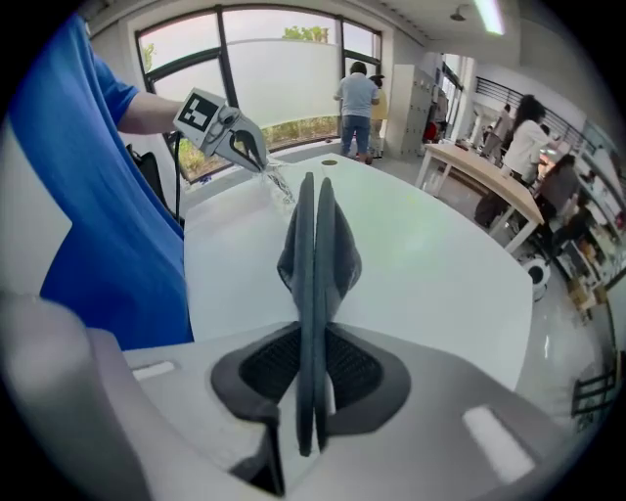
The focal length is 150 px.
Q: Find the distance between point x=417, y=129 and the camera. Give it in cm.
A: Around 216.9 centimeters.
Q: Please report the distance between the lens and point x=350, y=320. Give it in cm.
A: The camera is 17.5 centimeters from point x=350, y=320.
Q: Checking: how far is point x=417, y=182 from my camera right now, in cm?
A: I'd estimate 107.3 centimeters.
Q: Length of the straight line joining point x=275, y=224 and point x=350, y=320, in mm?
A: My estimate is 226 millimeters.
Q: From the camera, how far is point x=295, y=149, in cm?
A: I'd say 200.9 centimeters.
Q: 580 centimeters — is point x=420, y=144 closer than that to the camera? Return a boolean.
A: True
